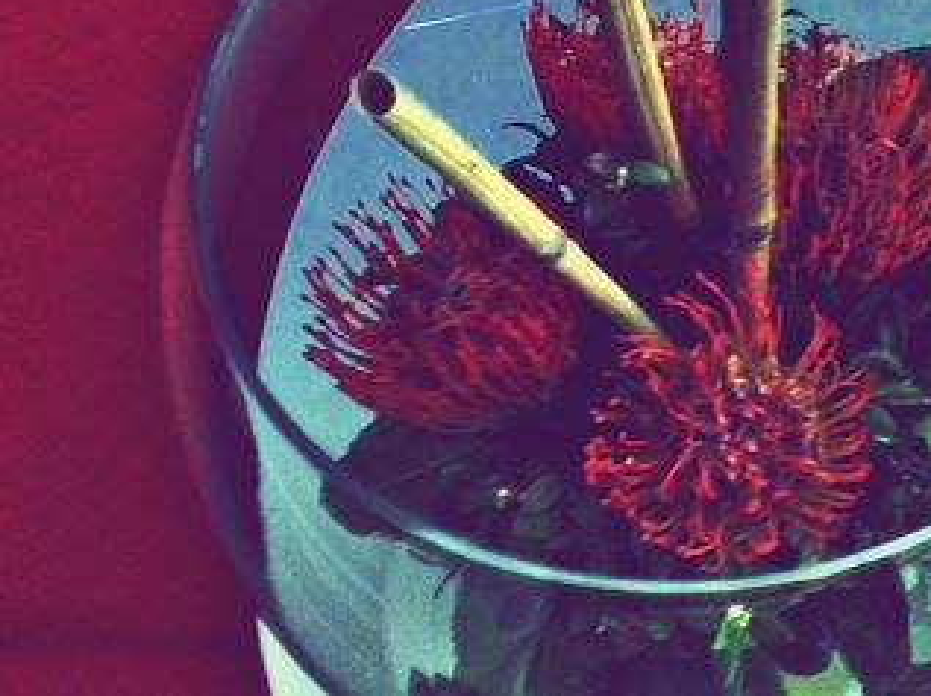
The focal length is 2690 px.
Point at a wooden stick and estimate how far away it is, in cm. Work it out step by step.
Location: (494, 195)
Edge pixels: (359, 74), (665, 336)
Span in pixels = sqrt((665 - 359)**2 + (336 - 74)**2) = 403 px
True span ~ 11.3 cm
Distance from the camera = focal length * true span / span in pixels = 2690 * 11.3 / 403 = 75.4 cm
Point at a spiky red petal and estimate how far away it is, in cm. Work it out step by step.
Location: (732, 436)
Edge pixels: (588, 447), (864, 427)
Span in pixels = sqrt((864 - 588)**2 + (447 - 427)**2) = 277 px
True span ~ 9.2 cm
Distance from the camera = focal length * true span / span in pixels = 2690 * 9.2 / 277 = 89.3 cm
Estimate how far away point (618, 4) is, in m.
0.824
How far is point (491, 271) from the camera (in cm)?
90.8
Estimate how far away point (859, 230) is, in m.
0.932
